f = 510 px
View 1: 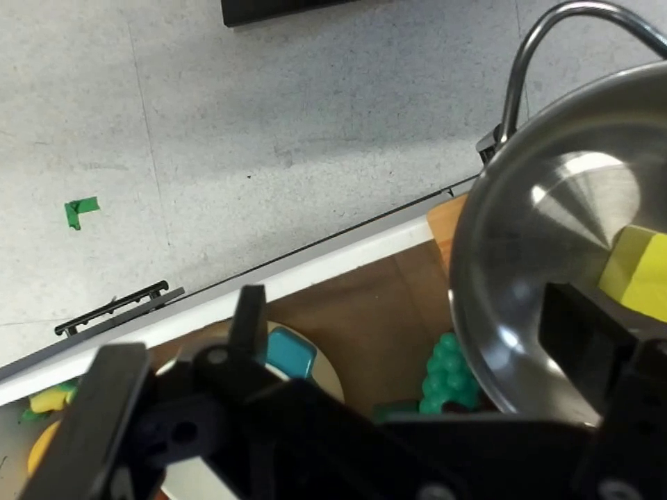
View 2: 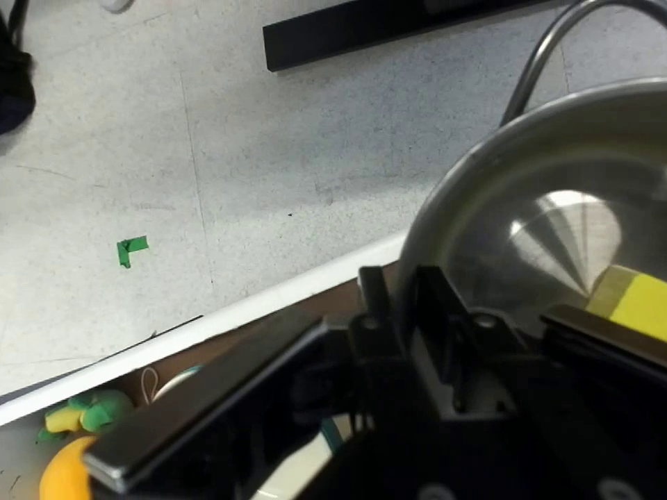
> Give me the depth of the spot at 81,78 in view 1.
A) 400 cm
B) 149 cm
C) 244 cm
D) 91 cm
D)
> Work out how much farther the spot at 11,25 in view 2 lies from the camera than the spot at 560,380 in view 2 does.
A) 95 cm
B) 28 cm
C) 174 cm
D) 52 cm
A)
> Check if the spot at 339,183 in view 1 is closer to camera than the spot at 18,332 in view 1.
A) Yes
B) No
A)
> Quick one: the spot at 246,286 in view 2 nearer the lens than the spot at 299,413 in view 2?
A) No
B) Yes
A)
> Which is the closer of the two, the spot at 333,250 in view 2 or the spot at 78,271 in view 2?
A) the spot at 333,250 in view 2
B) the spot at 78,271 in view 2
A)
